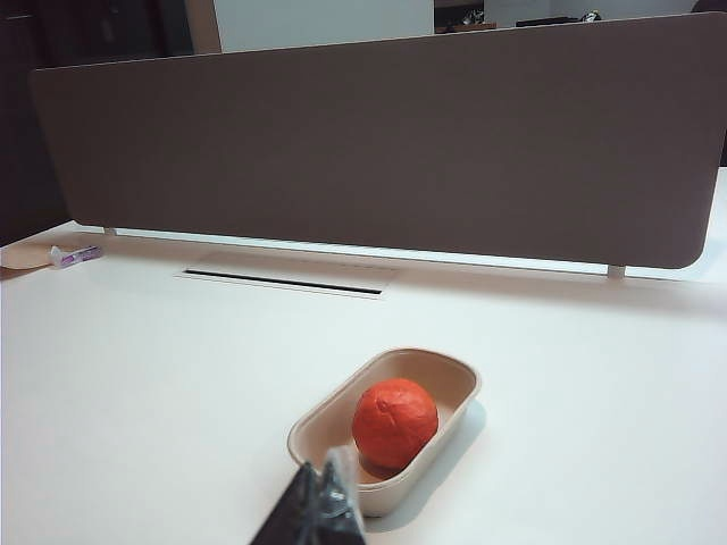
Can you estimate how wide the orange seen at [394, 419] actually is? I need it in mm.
64 mm
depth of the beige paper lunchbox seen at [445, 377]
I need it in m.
0.512 m
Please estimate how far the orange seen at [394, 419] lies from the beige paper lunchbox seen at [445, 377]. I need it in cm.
11.6 cm
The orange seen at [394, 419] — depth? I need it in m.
0.411 m
